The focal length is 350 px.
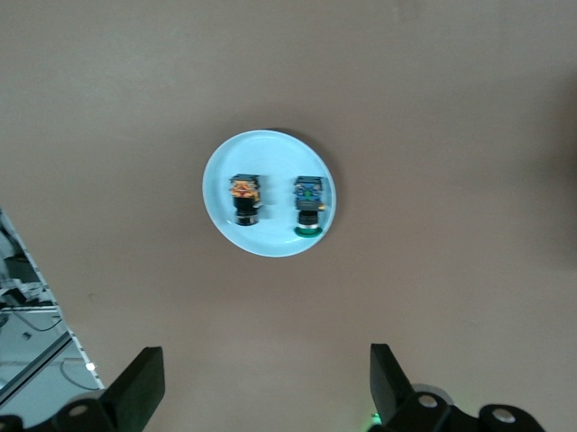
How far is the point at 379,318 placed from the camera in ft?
1.781

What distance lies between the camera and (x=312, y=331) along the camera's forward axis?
1.903ft

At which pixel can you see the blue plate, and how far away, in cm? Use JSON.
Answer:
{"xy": [269, 194], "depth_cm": 49.1}

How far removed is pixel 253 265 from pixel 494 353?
0.391m

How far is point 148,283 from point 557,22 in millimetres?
658

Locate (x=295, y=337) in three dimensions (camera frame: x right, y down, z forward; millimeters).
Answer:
(6, 200, 594)

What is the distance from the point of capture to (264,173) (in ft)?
1.569

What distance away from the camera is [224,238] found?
539 mm

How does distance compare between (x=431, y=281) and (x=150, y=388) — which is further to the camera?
(x=431, y=281)

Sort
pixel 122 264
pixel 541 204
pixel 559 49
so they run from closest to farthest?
pixel 559 49, pixel 541 204, pixel 122 264

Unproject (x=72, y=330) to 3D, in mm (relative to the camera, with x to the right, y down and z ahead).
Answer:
(-446, 226, 705)

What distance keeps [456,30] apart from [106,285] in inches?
25.99

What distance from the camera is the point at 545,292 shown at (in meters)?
0.470

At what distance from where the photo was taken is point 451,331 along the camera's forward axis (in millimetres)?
526

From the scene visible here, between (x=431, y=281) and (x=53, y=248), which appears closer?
(x=431, y=281)

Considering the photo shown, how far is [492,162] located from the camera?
41.5 cm

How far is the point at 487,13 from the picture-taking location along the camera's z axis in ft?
1.171

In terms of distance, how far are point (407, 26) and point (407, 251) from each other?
280 mm
